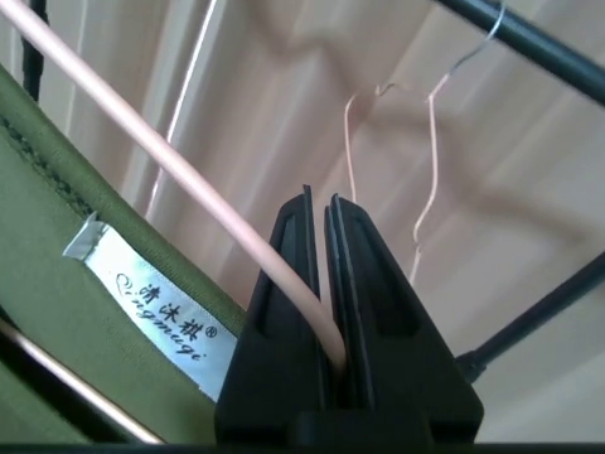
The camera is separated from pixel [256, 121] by 61.8 centimeters.
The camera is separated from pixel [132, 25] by 58.2 centimeters.
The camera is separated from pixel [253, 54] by 56.0 centimeters.
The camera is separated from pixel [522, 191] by 53.8 centimeters.
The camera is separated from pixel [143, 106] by 66.0 centimeters.
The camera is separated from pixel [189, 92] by 62.6 centimeters.
